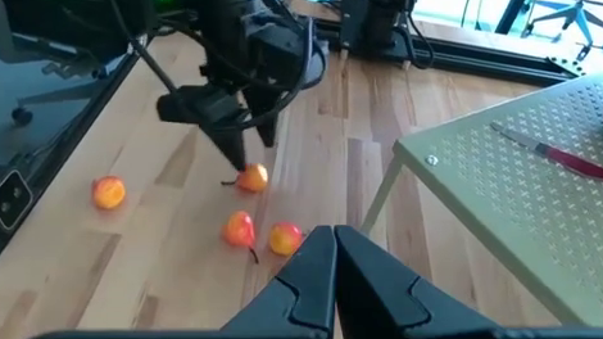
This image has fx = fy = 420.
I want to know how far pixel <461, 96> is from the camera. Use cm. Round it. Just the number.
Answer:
67
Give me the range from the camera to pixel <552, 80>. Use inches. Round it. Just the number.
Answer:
28
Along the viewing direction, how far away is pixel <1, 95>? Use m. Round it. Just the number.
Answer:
1.76
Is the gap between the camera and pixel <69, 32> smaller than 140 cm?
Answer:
Yes.
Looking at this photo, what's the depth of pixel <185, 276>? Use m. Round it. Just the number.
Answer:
0.38
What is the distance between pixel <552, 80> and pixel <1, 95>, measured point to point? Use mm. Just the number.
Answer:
2014
